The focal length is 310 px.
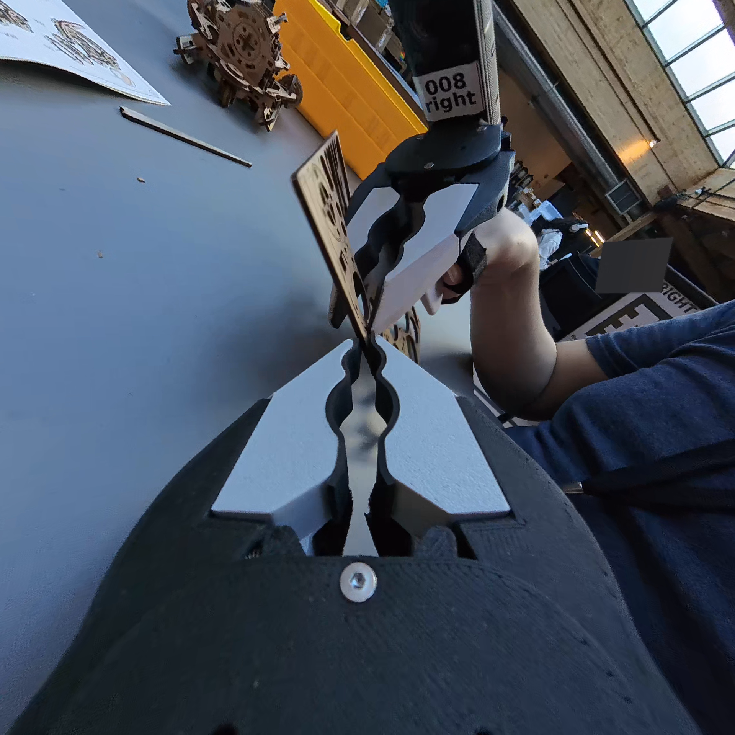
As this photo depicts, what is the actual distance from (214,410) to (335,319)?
73mm

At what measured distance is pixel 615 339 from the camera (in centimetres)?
32.9

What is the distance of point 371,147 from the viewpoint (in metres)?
0.459

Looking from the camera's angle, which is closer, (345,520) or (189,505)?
(189,505)

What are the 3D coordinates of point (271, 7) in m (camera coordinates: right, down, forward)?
(-0.863, -3.231, 2.765)

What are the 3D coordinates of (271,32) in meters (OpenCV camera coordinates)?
(-0.087, -0.303, 0.280)

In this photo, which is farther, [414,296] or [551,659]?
[414,296]

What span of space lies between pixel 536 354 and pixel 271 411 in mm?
313

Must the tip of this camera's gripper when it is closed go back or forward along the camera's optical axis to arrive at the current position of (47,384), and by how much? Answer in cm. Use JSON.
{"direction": "back", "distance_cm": 4.4}

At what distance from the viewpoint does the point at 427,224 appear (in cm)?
16.3

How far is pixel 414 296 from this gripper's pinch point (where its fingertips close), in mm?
32

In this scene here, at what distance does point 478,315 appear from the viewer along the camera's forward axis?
315 millimetres

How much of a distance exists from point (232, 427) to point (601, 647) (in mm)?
86

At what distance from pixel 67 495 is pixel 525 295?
319 mm

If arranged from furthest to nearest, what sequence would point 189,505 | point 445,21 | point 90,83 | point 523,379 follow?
point 523,379, point 90,83, point 445,21, point 189,505

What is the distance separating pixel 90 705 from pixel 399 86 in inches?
73.43

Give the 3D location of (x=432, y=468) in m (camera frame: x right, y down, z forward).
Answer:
(0.015, 0.024, 0.073)

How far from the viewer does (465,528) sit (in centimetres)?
6.2

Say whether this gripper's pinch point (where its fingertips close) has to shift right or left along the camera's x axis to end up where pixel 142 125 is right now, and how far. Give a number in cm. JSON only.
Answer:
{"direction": "left", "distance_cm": 15.7}

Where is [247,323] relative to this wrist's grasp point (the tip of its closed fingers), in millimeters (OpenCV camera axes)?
(-71, -12, 31)

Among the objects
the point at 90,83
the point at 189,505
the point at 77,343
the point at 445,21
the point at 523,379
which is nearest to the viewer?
the point at 189,505

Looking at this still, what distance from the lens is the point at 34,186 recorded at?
0.470ft

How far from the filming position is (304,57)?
0.419 m

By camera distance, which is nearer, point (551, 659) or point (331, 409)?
point (551, 659)

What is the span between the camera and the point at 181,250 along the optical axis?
0.180 m

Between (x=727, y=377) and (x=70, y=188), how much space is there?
0.433 meters

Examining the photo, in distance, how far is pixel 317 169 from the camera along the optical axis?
0.112m
